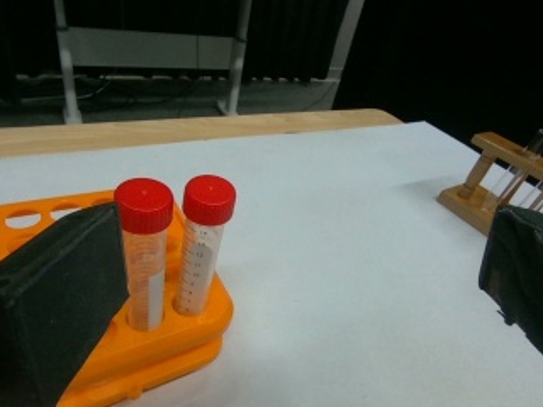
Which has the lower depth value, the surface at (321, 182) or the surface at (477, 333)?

The surface at (477, 333).

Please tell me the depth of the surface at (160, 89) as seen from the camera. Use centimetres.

Approx. 202.2 cm.

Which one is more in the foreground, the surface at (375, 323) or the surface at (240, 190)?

The surface at (375, 323).

